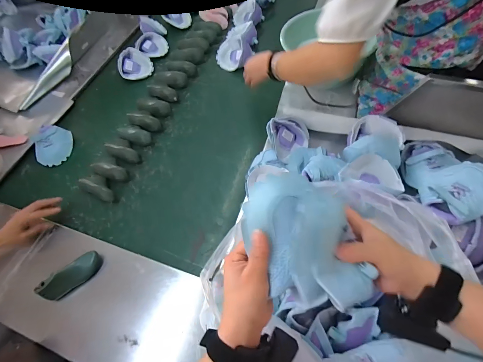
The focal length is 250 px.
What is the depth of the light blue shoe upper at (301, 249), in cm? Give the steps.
Edge pixels: (273, 173), (341, 310)
Real span ≈ 17.2 cm
Apparent span = √((341 − 273)² + (310 − 173)²) = 153 px
Depth = focal length × real span ÷ apparent span = 250 × 17.2 ÷ 153 = 28.1 cm
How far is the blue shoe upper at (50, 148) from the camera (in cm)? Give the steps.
Edge pixels: (52, 125), (52, 166)
Real span ≈ 13.8 cm
Apparent span = 166 − 125 = 41 px
Depth = focal length × real span ÷ apparent span = 250 × 13.8 ÷ 41 = 84.1 cm
